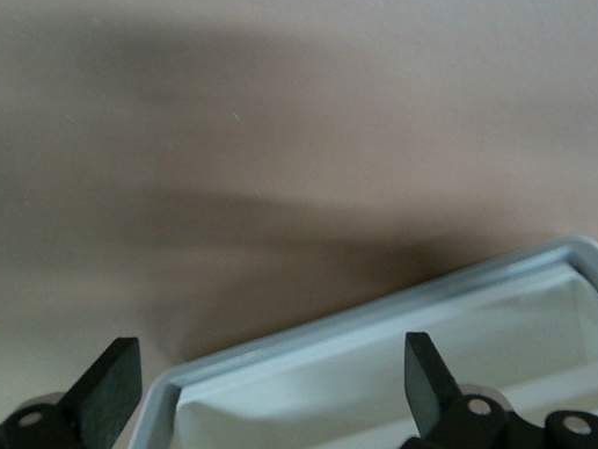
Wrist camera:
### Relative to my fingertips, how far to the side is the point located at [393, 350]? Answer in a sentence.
The lateral shift required before the jaws line up with the point located at [393, 350] is 6.2 centimeters to the right.

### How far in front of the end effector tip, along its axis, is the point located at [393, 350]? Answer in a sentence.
Depth-wise, along the approach, the point located at [393, 350] lies in front of the fingers by 9.3 centimeters.

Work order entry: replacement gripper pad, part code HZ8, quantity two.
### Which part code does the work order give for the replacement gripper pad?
The part code given is HZ8.

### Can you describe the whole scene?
A white, hollow container-like object with a grey rim and rounded corners is partly in view at the lower right, against a plain beige surface. Two black gripper fingers reach in from the bottom edge, and soft shadows spread across the surface.

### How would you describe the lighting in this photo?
The lighting is dim and uneven, with soft brownish shadows.

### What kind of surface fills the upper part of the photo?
It is a plain, smooth beige or light brown surface with a few tiny pale marks.

